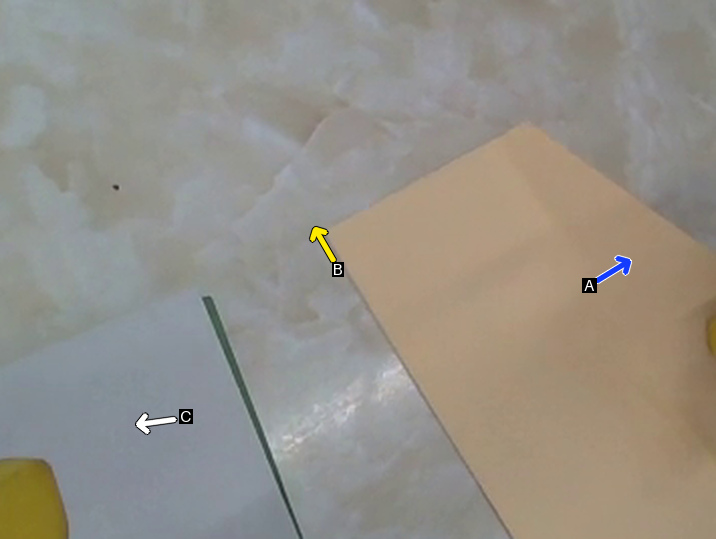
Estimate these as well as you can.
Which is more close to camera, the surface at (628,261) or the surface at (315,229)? The surface at (315,229)
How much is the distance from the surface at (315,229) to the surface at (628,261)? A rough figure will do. 17 centimeters
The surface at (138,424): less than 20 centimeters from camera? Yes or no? No
